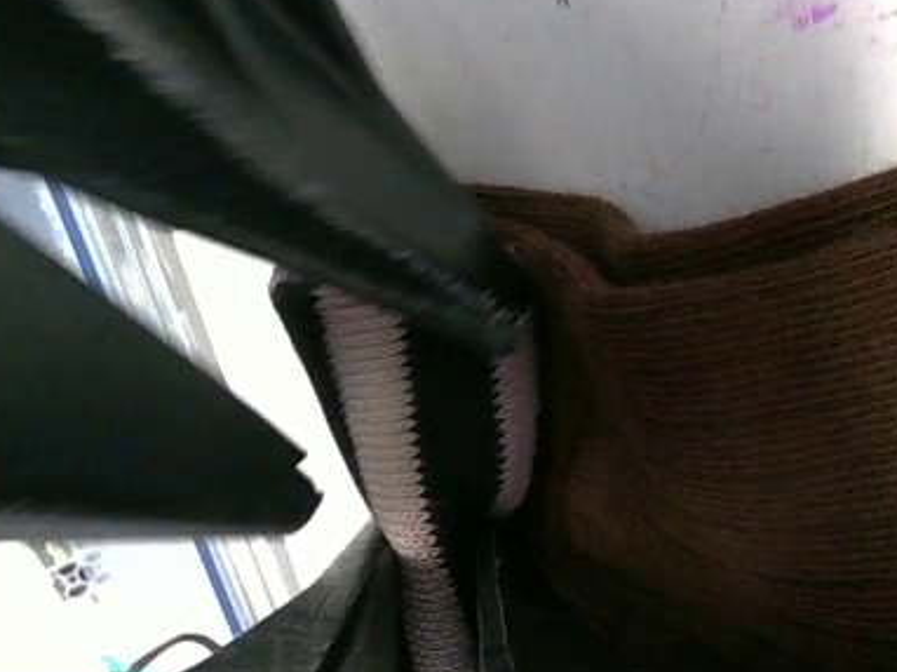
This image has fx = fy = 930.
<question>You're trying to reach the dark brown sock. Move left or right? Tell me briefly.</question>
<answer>Hmm, right.</answer>
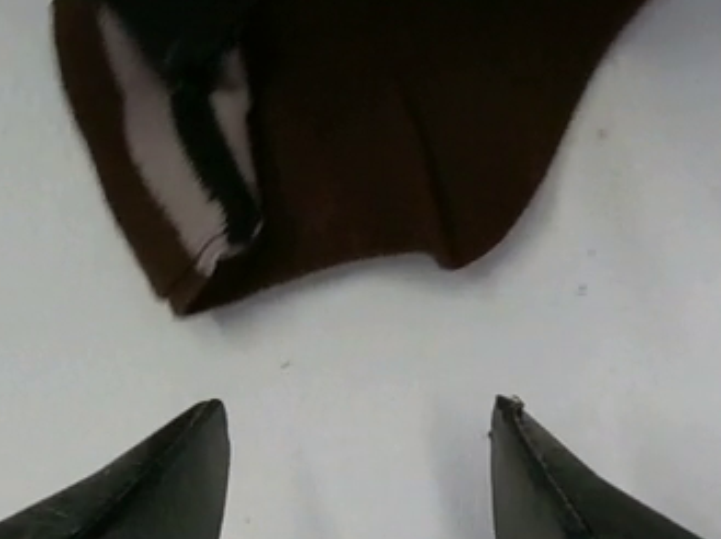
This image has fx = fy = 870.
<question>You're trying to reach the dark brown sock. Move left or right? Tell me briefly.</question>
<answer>Hmm, right.</answer>
